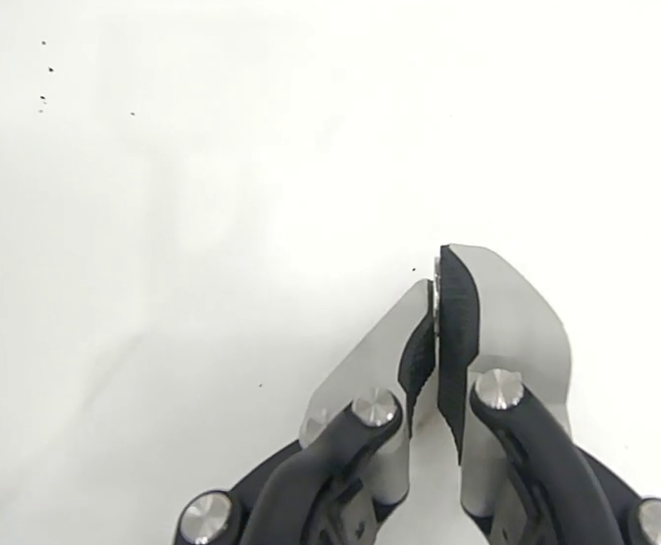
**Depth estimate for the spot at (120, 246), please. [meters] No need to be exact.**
about 0.14 m

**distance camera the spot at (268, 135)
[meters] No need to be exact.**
about 0.15 m

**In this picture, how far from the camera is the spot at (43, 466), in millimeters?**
about 134 mm

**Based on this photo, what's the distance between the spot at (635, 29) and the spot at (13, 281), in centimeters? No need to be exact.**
about 22 cm

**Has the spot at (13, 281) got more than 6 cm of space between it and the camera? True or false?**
true

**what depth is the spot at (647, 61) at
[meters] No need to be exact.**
about 0.15 m

